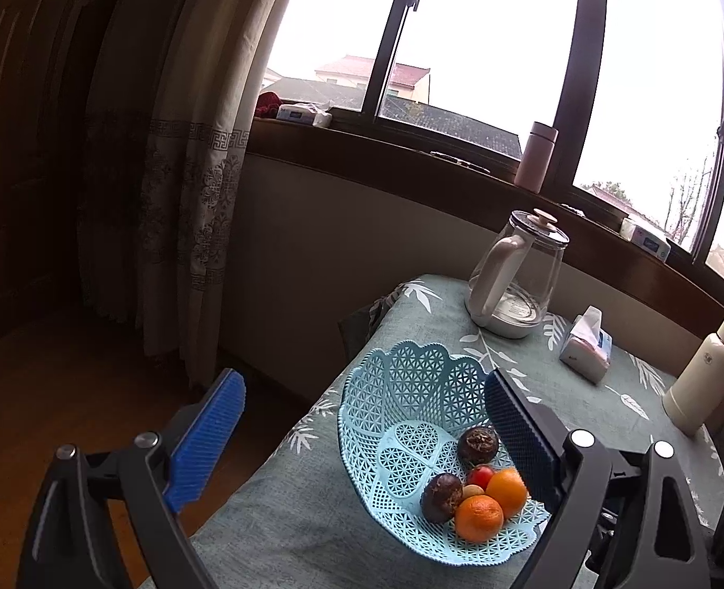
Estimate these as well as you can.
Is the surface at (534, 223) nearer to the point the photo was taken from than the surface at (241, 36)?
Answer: Yes
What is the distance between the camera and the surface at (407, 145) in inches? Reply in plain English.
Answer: It's about 30.9 inches away.
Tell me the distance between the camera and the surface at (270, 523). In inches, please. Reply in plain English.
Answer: That's 7.1 inches.
